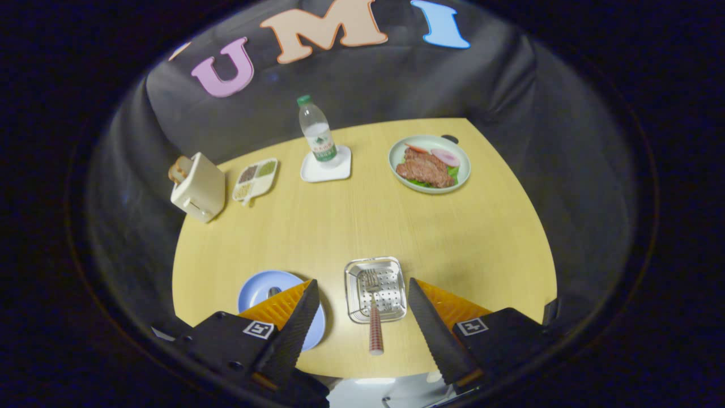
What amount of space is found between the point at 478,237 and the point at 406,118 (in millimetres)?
529

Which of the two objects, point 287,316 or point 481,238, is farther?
point 481,238

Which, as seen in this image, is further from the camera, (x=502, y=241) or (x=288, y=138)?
(x=288, y=138)

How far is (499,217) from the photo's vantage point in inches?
13.10

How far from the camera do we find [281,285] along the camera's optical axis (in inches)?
12.61

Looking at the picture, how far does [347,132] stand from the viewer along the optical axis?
0.57 m

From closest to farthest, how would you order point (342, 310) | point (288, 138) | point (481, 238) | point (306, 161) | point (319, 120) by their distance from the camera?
point (342, 310), point (481, 238), point (319, 120), point (306, 161), point (288, 138)

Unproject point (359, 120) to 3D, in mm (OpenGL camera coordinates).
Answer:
(-24, 379, -599)

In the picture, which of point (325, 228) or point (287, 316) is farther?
point (325, 228)

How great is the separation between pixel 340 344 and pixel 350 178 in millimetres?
426

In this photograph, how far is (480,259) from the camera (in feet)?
0.97

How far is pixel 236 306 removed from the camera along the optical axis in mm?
307

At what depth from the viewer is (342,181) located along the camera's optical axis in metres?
0.45

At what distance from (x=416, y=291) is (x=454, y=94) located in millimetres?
695

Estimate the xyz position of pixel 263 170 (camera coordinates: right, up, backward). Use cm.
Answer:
(-32.5, 15.0, -51.1)

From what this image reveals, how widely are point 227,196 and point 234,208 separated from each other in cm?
9.9

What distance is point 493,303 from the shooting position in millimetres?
242

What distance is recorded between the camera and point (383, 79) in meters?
0.45

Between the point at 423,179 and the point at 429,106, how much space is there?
1.291 feet

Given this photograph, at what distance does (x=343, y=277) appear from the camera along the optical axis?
32.5 centimetres

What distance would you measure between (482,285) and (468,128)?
22.15 inches

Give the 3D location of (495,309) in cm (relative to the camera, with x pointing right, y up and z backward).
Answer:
(24.1, -21.0, -23.3)

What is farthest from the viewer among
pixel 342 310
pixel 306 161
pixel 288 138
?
pixel 288 138
